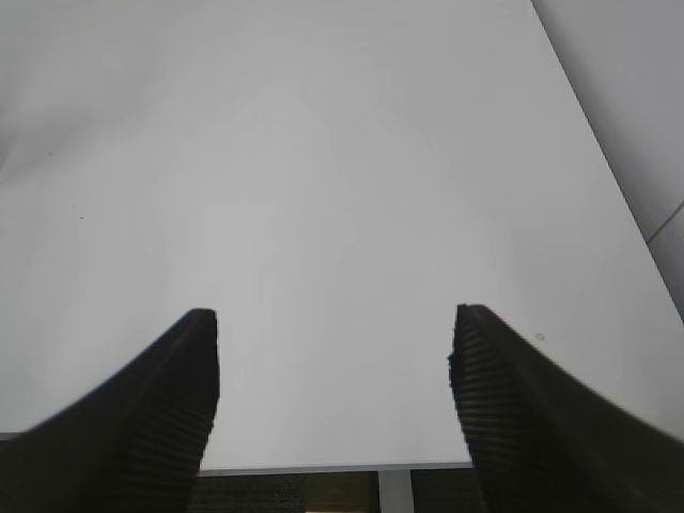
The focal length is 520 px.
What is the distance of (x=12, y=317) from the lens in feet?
1.19

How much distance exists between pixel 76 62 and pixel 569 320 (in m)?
0.51

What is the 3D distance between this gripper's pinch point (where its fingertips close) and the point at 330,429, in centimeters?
23.1

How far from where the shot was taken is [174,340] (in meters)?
0.10

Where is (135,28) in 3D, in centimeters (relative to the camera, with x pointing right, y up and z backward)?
(-22.4, 22.4, -56.6)

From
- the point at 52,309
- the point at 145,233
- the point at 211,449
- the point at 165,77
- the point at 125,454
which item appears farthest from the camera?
the point at 165,77

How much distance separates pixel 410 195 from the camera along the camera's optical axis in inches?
17.84

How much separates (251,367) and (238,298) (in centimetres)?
5.4

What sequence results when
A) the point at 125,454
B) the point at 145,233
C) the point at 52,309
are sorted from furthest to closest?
the point at 145,233 → the point at 52,309 → the point at 125,454

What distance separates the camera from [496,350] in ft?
0.31

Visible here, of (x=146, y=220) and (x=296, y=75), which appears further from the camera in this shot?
(x=296, y=75)

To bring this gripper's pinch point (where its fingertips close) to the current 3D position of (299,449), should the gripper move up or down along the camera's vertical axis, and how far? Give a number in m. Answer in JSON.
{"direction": "down", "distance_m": 0.105}

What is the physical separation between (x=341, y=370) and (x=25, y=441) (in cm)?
29.4

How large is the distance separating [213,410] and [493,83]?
20.29 inches

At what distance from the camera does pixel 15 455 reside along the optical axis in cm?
6.7

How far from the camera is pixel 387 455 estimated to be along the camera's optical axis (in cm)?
32.5

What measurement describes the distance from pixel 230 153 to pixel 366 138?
0.13m

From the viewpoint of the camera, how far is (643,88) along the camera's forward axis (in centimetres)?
48.9

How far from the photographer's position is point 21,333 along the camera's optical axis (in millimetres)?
355

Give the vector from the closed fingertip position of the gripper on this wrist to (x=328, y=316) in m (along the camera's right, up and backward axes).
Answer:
(-0.010, -0.032, -0.257)

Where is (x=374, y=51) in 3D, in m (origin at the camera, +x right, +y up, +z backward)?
(0.032, 0.201, -0.571)

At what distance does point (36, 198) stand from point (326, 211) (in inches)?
9.14

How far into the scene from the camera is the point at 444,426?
33.7cm

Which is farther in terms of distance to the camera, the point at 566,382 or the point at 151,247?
the point at 151,247

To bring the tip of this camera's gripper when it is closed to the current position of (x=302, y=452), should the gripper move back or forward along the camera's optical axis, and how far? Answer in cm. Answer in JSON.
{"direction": "forward", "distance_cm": 20.1}

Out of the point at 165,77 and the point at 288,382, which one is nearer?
the point at 288,382

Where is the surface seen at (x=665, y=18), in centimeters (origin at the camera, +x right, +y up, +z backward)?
(27.9, 19.1, -46.0)
